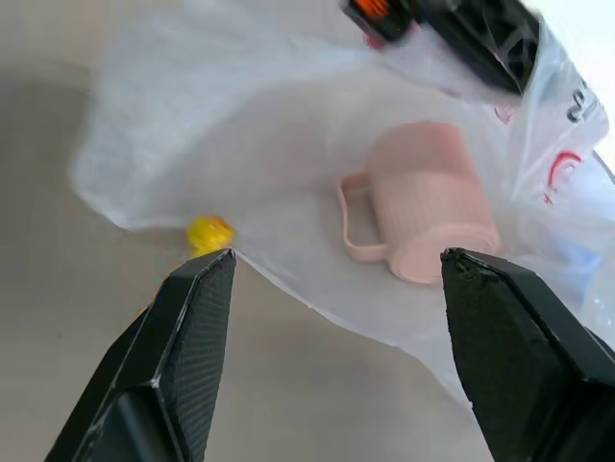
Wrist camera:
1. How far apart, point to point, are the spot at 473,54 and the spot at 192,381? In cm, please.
15 cm
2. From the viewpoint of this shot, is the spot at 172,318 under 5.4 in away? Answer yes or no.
yes
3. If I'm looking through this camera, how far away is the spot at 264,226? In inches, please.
10 in
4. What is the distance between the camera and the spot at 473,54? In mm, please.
149 mm
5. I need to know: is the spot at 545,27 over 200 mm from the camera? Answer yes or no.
no
